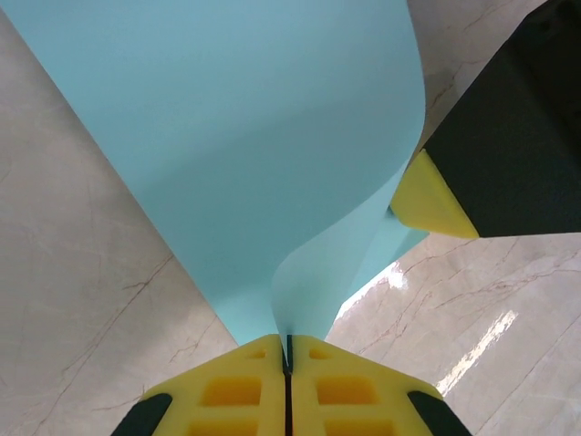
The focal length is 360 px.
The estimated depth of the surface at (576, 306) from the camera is 20.2cm.
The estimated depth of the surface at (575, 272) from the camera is 20.1cm.
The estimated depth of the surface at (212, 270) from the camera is 13.2cm.
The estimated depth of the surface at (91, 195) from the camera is 11.7cm.
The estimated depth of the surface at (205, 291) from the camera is 13.1cm.
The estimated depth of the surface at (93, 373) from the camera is 11.9cm.
